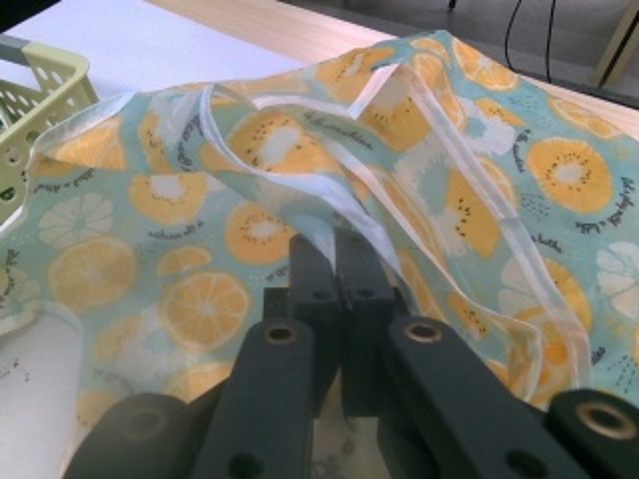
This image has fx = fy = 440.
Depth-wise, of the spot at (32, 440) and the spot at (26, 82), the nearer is the spot at (32, 440).
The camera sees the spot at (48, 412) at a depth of 21.0 centimeters.
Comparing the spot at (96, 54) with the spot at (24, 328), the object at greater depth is the spot at (96, 54).
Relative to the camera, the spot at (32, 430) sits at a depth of 20.5 centimeters.
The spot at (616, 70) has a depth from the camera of 131.0 centimeters.
